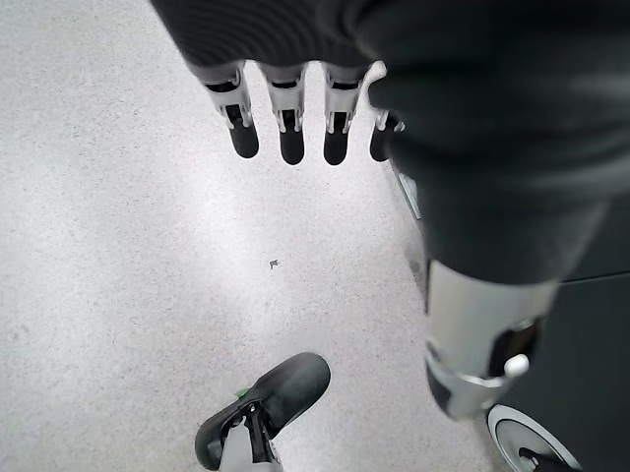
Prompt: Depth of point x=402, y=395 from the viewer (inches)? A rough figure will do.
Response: 20

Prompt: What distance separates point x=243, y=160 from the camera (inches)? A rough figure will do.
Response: 22

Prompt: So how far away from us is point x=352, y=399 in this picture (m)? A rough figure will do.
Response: 0.49

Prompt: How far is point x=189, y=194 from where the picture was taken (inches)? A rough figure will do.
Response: 20

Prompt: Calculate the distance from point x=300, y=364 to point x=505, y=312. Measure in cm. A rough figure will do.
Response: 44

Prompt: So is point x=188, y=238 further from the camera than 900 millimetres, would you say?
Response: no

